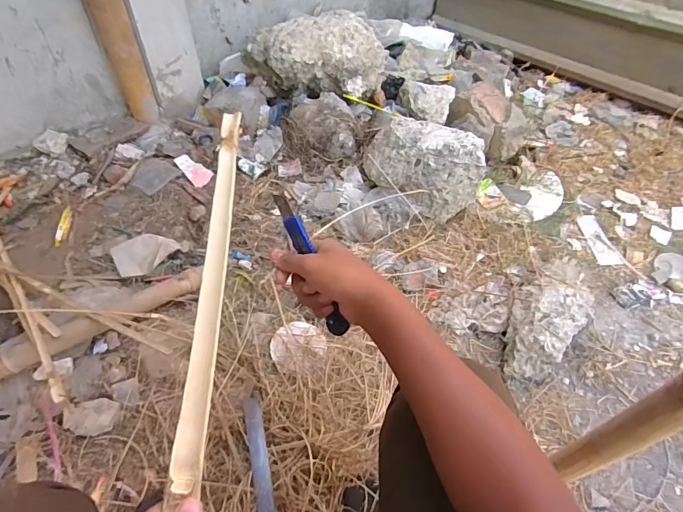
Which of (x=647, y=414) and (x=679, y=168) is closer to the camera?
(x=647, y=414)

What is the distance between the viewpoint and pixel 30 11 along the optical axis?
1061 mm

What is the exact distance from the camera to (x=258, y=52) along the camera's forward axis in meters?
1.333

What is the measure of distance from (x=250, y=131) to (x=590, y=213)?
111.1 cm

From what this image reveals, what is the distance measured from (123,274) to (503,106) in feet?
3.962

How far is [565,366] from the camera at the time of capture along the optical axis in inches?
36.04

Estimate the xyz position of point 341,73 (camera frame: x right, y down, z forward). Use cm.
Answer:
(0.0, -58.6, 129.1)

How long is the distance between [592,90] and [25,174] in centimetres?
199.5

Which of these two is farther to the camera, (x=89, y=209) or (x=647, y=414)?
(x=89, y=209)

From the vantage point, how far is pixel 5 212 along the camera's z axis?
43.58 inches

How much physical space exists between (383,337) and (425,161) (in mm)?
800

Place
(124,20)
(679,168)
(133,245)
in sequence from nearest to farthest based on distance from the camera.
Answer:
(133,245) → (124,20) → (679,168)

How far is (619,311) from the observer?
1013 mm

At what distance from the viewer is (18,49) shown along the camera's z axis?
1094 mm

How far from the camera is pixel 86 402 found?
0.781 metres

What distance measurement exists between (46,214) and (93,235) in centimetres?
16.4

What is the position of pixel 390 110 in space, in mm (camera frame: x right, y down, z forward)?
(164, -481, 1326)

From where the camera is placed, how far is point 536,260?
1.097 metres

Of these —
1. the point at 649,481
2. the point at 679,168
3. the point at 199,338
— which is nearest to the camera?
the point at 199,338

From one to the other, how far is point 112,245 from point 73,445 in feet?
1.634

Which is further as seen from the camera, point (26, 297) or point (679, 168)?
point (679, 168)

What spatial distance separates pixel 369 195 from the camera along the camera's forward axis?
3.849 feet

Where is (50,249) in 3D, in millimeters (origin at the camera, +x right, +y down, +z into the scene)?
(-738, -17, 1031)
